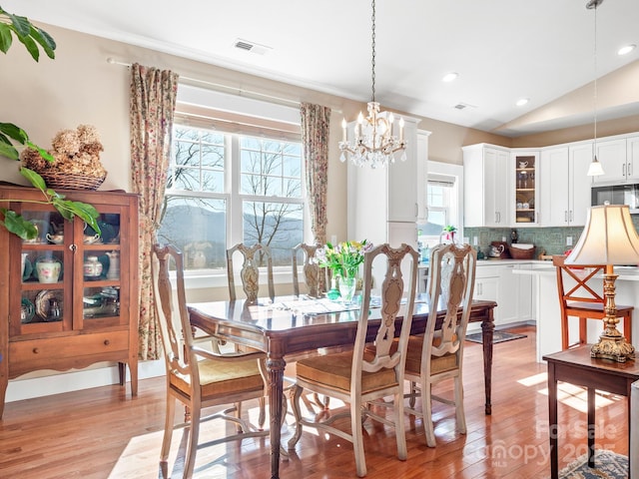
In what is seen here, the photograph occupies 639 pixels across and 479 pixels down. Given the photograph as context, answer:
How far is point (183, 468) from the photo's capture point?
2.48 metres

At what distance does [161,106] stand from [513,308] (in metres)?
5.14

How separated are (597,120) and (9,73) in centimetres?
673

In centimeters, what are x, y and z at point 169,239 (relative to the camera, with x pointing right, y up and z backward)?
(-137, 0, -437)

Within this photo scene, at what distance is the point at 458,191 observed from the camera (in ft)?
22.4

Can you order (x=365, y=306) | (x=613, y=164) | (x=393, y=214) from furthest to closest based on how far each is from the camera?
(x=613, y=164), (x=393, y=214), (x=365, y=306)

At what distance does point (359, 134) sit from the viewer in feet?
11.1

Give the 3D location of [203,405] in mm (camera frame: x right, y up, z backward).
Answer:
(-571, -815, -2359)

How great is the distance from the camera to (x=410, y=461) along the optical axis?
8.40 ft

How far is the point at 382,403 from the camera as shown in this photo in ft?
10.2

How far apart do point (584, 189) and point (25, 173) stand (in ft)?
21.2

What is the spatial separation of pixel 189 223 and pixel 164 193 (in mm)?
436

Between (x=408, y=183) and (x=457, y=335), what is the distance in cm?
275

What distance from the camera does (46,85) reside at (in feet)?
12.1

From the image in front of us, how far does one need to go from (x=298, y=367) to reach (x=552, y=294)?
2964mm

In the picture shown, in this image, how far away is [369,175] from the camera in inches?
211

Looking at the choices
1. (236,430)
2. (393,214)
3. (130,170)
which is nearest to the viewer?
(236,430)

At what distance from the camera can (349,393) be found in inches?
97.2

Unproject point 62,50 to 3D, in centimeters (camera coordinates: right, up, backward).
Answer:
(-201, 148, -375)

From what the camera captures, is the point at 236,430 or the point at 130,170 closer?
the point at 236,430

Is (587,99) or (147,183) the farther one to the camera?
(587,99)

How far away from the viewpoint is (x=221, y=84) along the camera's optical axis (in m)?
4.55

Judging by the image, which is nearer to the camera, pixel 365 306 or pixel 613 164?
pixel 365 306
